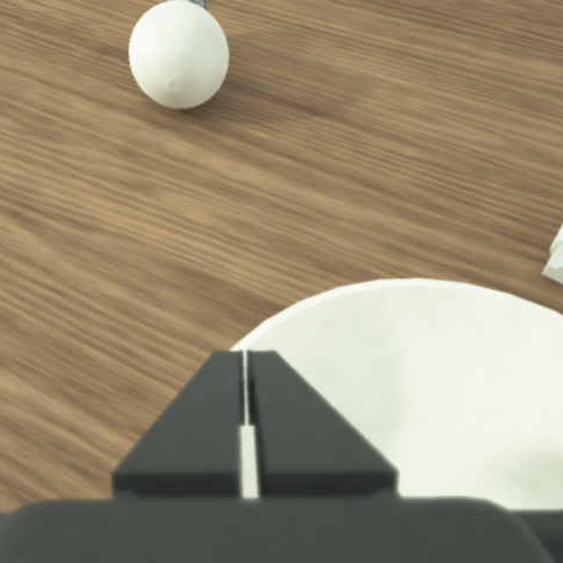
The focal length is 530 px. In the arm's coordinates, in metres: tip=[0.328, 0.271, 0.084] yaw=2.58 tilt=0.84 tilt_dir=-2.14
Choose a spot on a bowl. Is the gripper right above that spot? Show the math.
Bowl: at (454, 388)
Spot straight below the gripper: (242, 409)
Gap right in the image ≈ 0.076 m
Gap up in the image ≈ 0.012 m
Image right, in the arm's axes = (cos(yaw), sin(yaw)) = (cos(2.58), sin(2.58)) = (-0.846, 0.533)
Image up, in the arm's axes = (-sin(yaw), cos(yaw)) = (-0.533, -0.846)
Move = gap right × image right + gap up × image up = 0.076 × (-0.846, 0.533) + 0.012 × (-0.533, -0.846) = (-0.071, 0.030) m
Target = tip + move = (0.328, 0.271) + (-0.071, 0.030) = (0.257, 0.301) m
Length of the move = √((-0.071)² + 0.030²) = 0.077 m
Lined up (within 0.02 m)? 0.077 ≥ 0.02, so no
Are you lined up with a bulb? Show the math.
Bulb: at (178, 53)
Spot straight below the gripper: (242, 409)
Gap right in the image ≈ -0.028 m
Gap up in the image ≈ 0.171 m
Image right, in the arm's axes = (cos(yaw), sin(yaw)) = (cos(2.58), sin(2.58)) = (-0.846, 0.533)
Image up, in the arm's axes = (-sin(yaw), cos(yaw)) = (-0.533, -0.846)
Move = gap right × image right + gap up × image up = -0.028 × (-0.846, 0.533) + 0.171 × (-0.533, -0.846) = (-0.067, -0.160) m
Target = tip + move = (0.328, 0.271) + (-0.067, -0.160) = (0.261, 0.111) m
Length of the move = √((-0.067)² + (-0.160)²) = 0.173 m
Lined up (within 0.02 m)? 0.173 ≥ 0.02, so no
